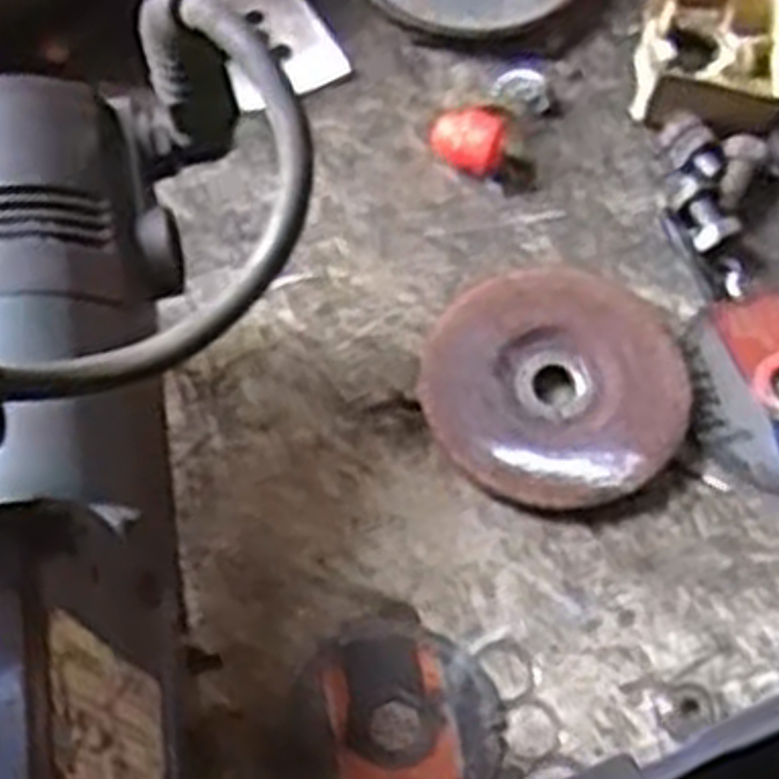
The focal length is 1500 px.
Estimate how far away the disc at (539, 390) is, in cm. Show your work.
Edge pixels: (417, 389), (693, 389)
Actual size ≈ 9.7 cm
Apparent size = 693 − 417 = 276 px
Depth = focal length × actual size ÷ apparent size = 1500 × 9.7 ÷ 276 = 52.7 cm
